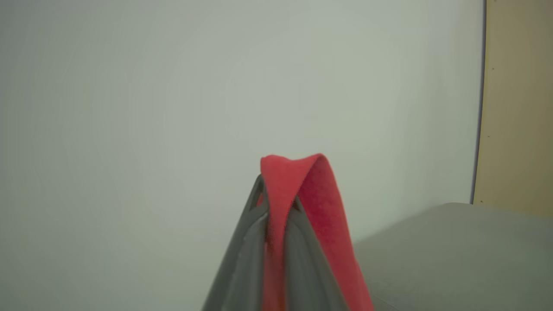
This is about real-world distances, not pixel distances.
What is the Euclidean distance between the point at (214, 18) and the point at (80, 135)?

0.350 metres

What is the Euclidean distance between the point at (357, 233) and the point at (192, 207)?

0.564 metres

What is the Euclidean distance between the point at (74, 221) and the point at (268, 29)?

0.573 metres

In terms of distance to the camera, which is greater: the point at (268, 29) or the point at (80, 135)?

The point at (268, 29)

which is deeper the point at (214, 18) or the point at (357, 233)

The point at (357, 233)

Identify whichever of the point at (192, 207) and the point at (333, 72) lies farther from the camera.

The point at (333, 72)

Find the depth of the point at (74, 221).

0.354 metres

